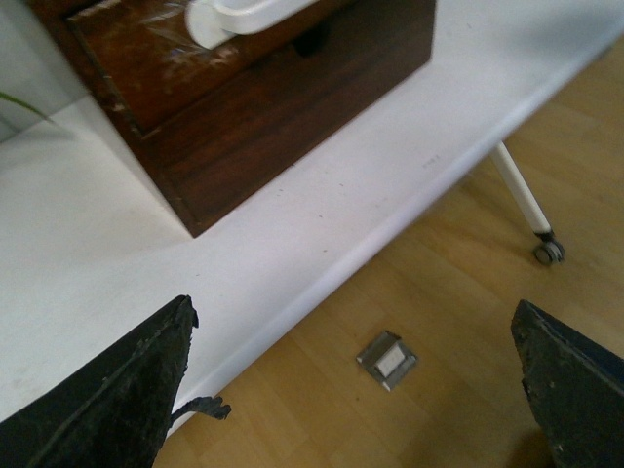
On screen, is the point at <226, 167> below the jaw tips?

no

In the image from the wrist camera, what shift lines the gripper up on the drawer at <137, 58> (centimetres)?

12.0 cm left / 4.4 cm up

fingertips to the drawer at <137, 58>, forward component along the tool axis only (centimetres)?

19.0 cm

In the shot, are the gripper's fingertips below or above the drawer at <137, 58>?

below

